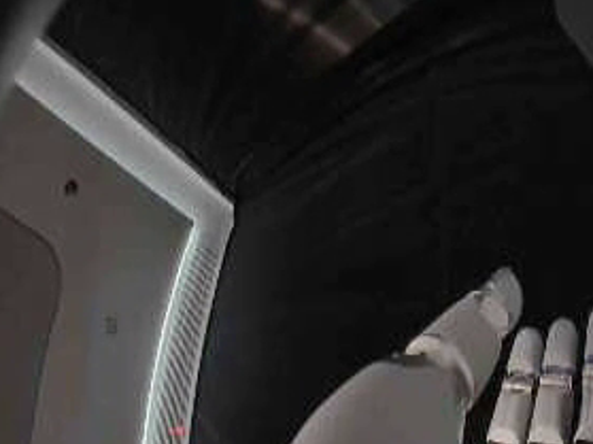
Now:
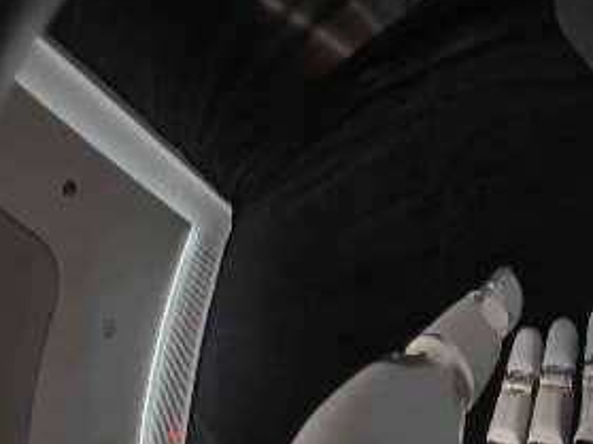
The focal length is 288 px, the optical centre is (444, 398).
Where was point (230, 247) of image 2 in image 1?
[232, 245]
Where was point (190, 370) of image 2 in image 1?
[192, 369]
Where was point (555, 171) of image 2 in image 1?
[555, 165]
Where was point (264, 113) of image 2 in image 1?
[265, 112]
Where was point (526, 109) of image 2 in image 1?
[525, 104]
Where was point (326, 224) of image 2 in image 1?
[327, 220]
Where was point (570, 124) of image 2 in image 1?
[569, 119]
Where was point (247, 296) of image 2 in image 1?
[249, 293]
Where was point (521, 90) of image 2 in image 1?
[521, 85]
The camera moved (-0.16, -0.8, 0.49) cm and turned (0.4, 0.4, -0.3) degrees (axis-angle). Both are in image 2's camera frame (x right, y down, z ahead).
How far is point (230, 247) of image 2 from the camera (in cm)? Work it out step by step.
In image 1: (232, 245)
Lens distortion: too large to triangulate
Depth by eye ≈ 129.2 cm
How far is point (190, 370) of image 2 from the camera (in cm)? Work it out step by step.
In image 1: (192, 369)
Lens distortion: too large to triangulate
Depth by eye ≈ 120.0 cm
